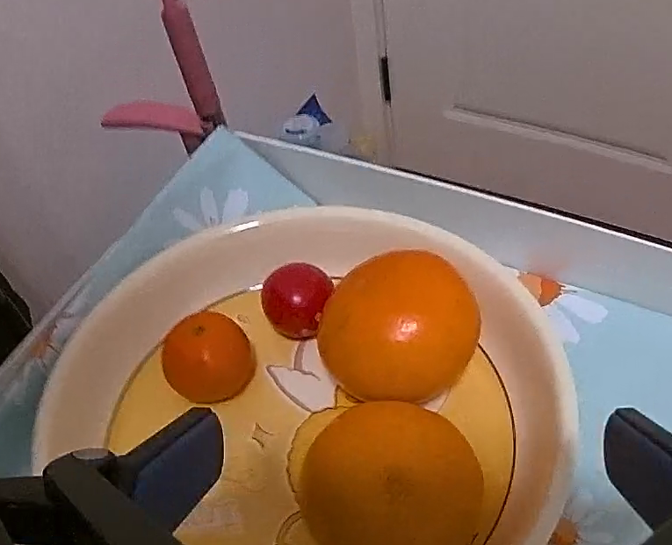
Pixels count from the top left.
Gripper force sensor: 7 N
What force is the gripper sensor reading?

The gripper force sensor is reading 7 N.

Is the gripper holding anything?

No, the gripper is open and isn't holding anything.

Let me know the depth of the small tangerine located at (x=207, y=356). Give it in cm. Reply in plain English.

It's roughly 24.9 centimeters from the lens.

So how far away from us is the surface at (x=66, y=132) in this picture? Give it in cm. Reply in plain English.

The surface at (x=66, y=132) sits about 78.7 centimeters away.

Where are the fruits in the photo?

The fruits are in a round, shallow dish.

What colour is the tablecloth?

The tablecloth is light blue with a flower pattern.

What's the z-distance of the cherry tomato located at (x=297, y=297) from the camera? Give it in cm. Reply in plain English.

Somewhere near 26.8 centimeters.

